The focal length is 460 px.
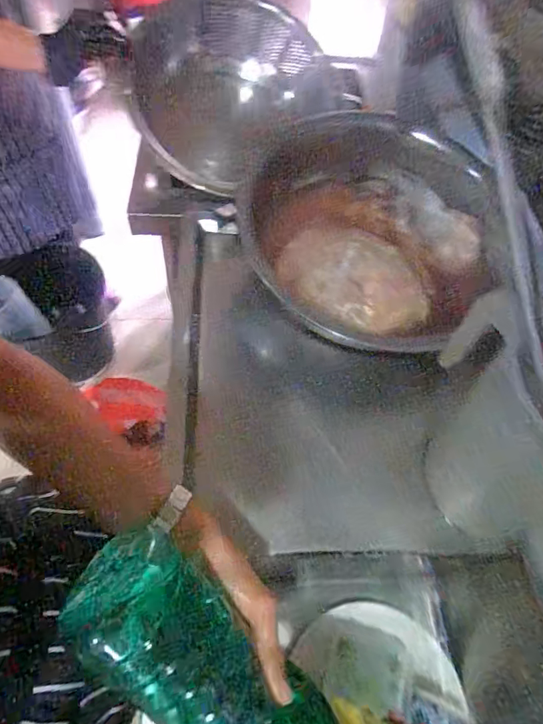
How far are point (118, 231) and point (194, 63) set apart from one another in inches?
50.35

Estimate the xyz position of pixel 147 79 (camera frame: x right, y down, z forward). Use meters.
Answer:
(-0.238, -0.541, 0.863)

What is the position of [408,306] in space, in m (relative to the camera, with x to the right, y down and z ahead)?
(0.182, -0.075, 0.616)

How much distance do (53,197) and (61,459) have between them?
1.05m

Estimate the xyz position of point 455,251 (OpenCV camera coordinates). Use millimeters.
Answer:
(283, -171, 714)

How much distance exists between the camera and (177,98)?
34.04 inches

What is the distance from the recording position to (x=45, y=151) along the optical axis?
1.09 metres

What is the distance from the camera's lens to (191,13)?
77.7cm

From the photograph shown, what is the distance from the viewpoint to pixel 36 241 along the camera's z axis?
1262 millimetres

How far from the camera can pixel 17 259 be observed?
4.185 ft

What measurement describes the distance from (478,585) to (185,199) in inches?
29.61

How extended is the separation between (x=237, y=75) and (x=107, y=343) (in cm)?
92.8

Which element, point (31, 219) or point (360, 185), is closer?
point (360, 185)

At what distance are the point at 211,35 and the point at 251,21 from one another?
0.246ft

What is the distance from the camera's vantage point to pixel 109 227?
1.99 meters

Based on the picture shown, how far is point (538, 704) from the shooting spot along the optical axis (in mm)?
603

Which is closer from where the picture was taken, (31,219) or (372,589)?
(372,589)

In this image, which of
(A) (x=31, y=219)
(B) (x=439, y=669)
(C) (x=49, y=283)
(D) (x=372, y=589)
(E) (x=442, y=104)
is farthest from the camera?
(C) (x=49, y=283)

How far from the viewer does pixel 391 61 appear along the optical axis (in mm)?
996

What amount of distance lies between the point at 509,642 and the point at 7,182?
4.495 ft

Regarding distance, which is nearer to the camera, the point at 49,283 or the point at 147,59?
the point at 147,59

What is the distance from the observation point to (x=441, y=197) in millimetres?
721

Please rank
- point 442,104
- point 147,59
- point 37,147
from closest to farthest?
point 147,59
point 442,104
point 37,147
